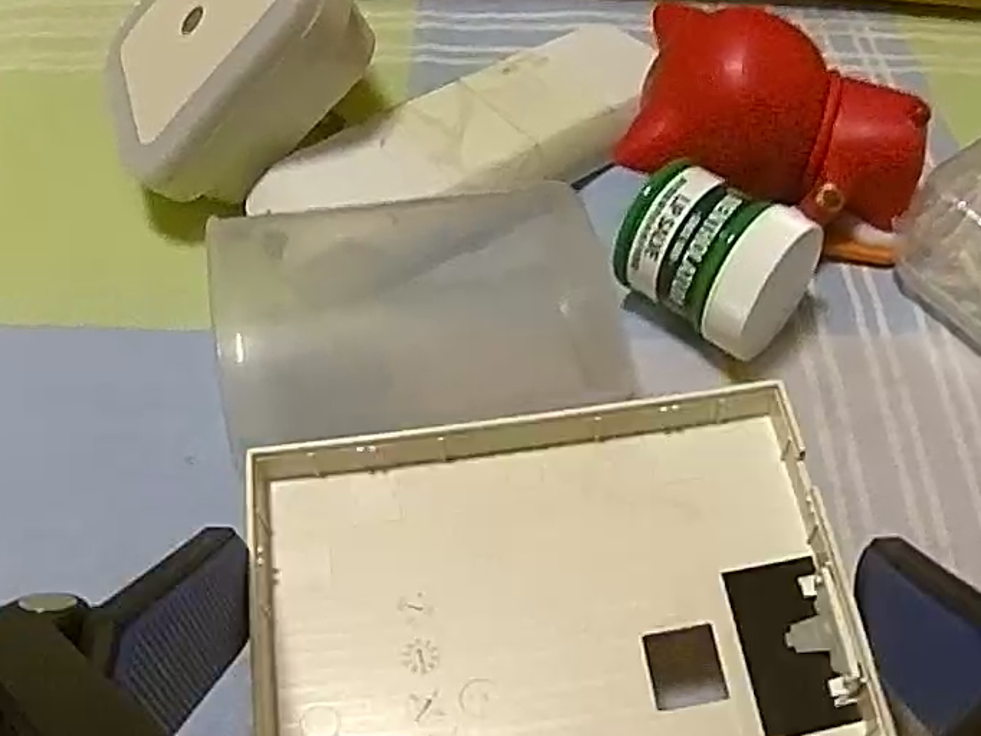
the on-screen vertical direction for getting the white square plug light to the green-and-white bottle is down
The white square plug light at pixel (223, 55) is offset from the red pig toy at pixel (755, 98), in the camera's directions, by 11.3 cm to the left, 0.9 cm up and 0.6 cm back.
To bring the green-and-white bottle to the horizontal middle of the image, push it to the left.
If the white square plug light were picked up and set down at the translucent container at pixel (410, 299), it would have traveled across the image to the right.
With respect to the green-and-white bottle, the flat white bar is positioned to the left in the frame.
